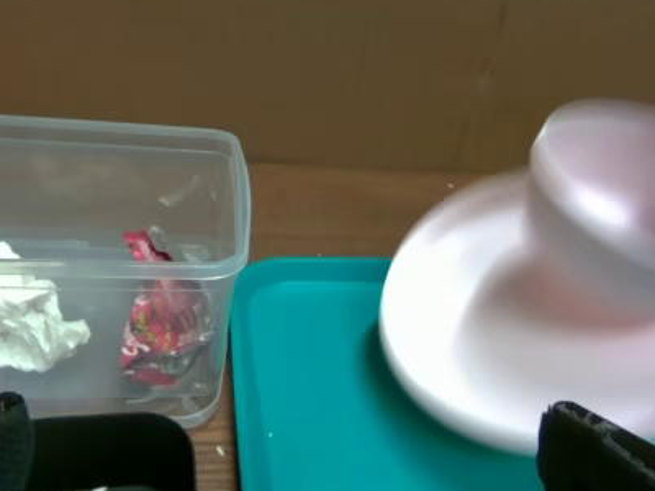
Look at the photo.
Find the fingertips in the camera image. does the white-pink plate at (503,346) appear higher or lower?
higher
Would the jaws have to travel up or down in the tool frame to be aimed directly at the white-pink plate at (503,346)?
down
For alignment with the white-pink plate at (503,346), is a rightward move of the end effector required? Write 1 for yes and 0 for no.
1
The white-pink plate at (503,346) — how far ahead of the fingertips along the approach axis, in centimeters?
18.0
